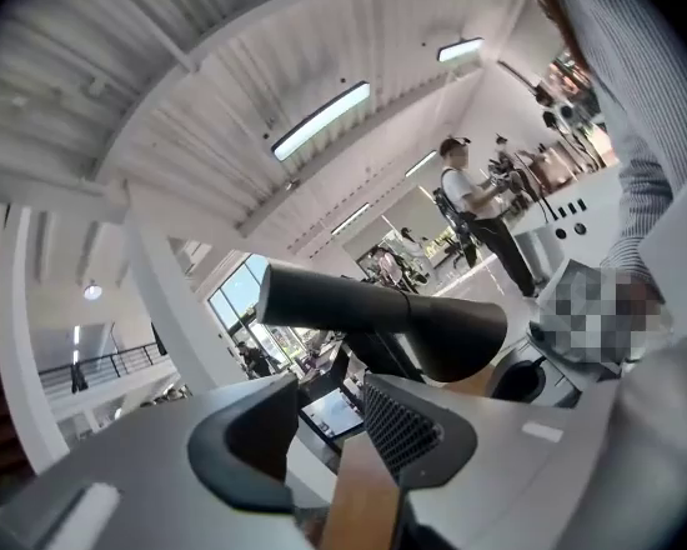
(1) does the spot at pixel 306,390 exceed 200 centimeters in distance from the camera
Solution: no
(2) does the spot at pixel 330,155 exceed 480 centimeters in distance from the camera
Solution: no
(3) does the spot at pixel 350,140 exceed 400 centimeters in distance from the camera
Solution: no
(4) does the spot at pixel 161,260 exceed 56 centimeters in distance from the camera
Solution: yes
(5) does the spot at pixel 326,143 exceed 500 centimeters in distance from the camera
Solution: no
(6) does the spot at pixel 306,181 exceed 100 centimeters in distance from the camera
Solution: yes
